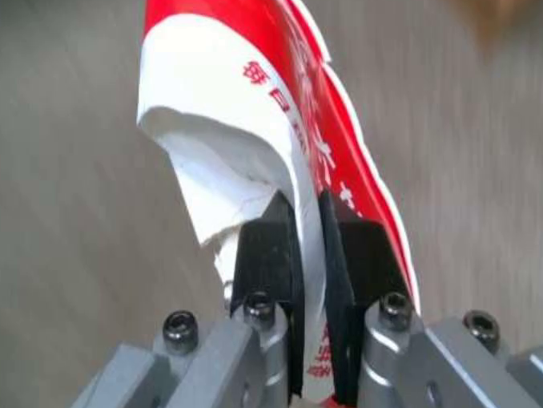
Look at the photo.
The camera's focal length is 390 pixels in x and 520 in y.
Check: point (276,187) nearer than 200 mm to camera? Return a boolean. True
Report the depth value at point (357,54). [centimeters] Roughly 44.2 cm.
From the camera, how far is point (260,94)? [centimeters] 11.6 cm.
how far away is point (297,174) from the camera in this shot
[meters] 0.116 m or so.
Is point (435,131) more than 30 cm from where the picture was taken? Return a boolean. True
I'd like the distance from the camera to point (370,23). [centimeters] Depth: 46.2 cm.
